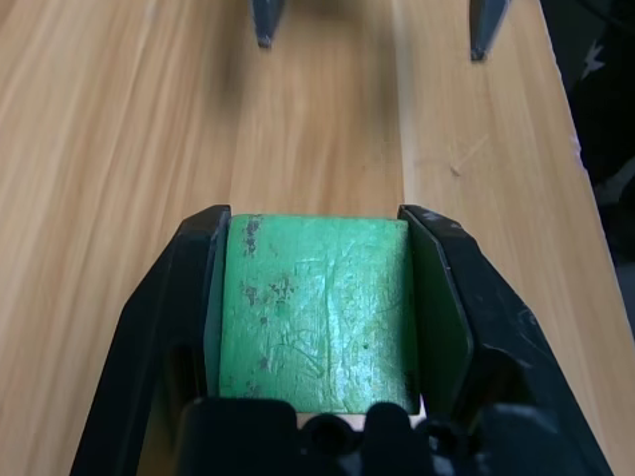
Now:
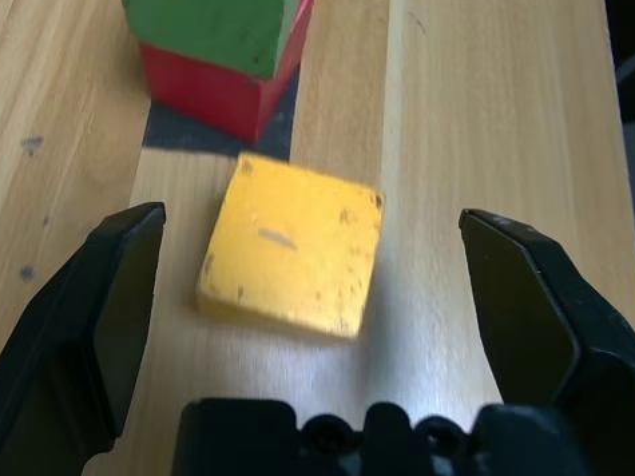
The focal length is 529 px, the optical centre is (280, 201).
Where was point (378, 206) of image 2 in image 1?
hidden
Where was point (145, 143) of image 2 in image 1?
hidden
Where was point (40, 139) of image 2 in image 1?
hidden
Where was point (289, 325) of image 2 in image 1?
out of view
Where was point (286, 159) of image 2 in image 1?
hidden
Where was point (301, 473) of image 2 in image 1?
on the gripper
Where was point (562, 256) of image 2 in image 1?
on the gripper
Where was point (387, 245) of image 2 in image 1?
hidden
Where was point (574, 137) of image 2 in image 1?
[587, 341]
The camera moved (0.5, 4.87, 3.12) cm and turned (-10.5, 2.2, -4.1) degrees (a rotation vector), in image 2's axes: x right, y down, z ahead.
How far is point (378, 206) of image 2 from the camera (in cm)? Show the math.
In image 1: hidden, so can't triangulate
Estimated depth ≈ 13.3 cm
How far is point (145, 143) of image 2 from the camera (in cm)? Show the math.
In image 1: hidden, so can't triangulate
Estimated depth ≈ 17.5 cm
